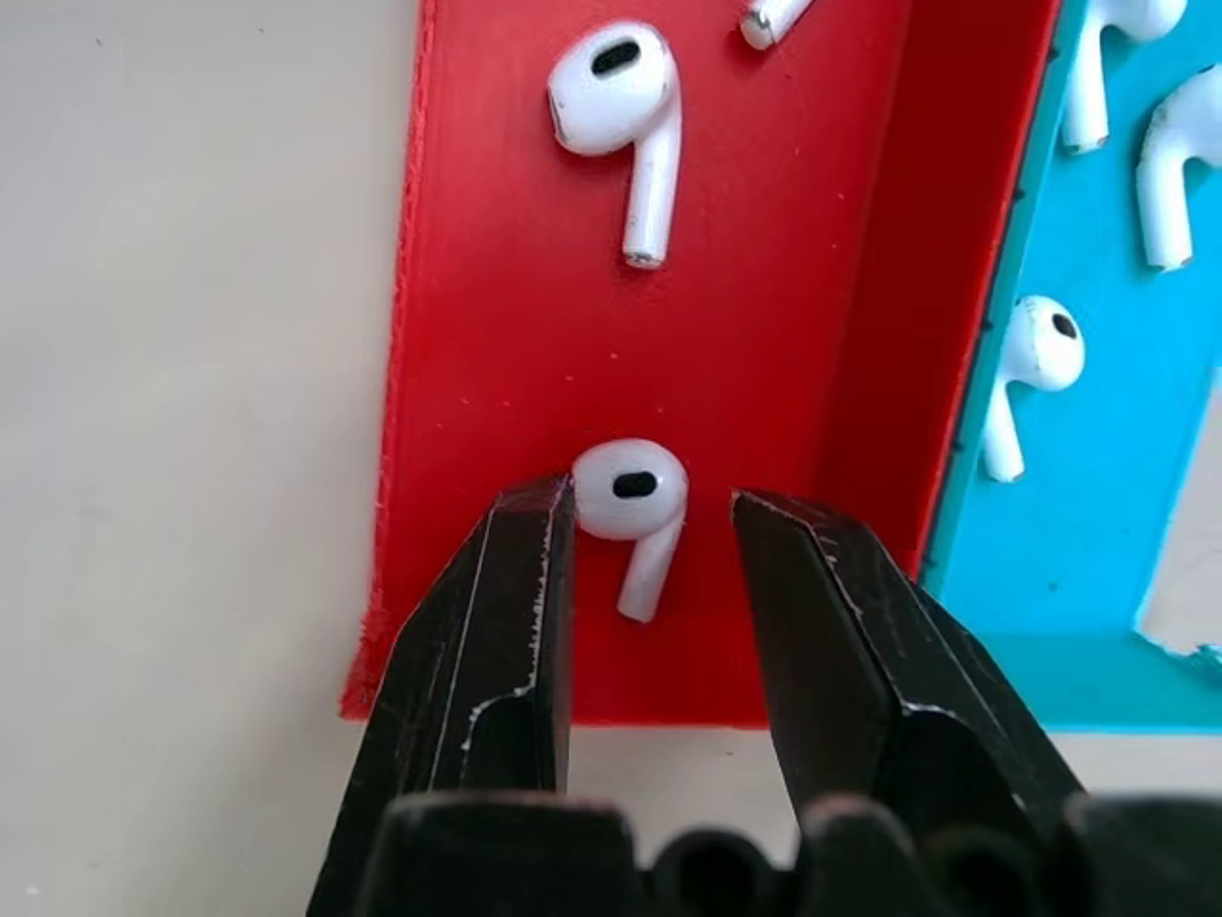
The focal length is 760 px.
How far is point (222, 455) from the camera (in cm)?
10.8
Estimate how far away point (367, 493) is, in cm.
11.2
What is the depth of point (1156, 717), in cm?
11.6
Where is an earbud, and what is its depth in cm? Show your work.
Pixel: (613, 86)
Edge pixels: (564, 145), (680, 145)
Size in pixels = 680 - 564 = 116 px
True size ≈ 1.6 cm
Distance = focal length · true size / size in pixels = 760 · 1.6 / 116 = 10.5 cm
